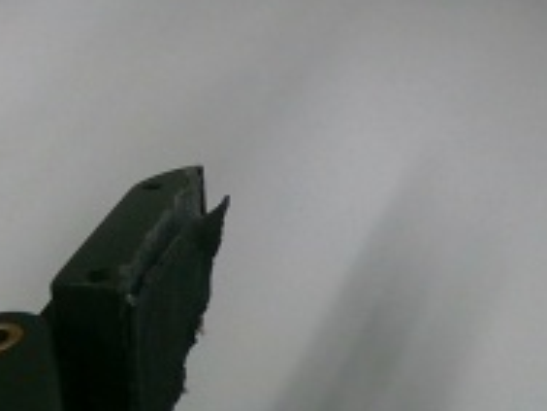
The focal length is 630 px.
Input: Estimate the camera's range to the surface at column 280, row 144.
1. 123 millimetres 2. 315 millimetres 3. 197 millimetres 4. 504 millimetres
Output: 3. 197 millimetres
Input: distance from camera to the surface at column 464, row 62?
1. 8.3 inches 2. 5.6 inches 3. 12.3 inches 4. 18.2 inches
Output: 1. 8.3 inches
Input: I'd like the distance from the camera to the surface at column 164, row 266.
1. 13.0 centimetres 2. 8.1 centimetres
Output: 2. 8.1 centimetres
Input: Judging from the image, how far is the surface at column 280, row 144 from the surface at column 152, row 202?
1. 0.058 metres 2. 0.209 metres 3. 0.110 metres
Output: 3. 0.110 metres
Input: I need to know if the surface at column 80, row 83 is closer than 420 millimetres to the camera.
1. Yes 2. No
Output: 1. Yes
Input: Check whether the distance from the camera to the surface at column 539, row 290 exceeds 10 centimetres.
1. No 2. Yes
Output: 2. Yes
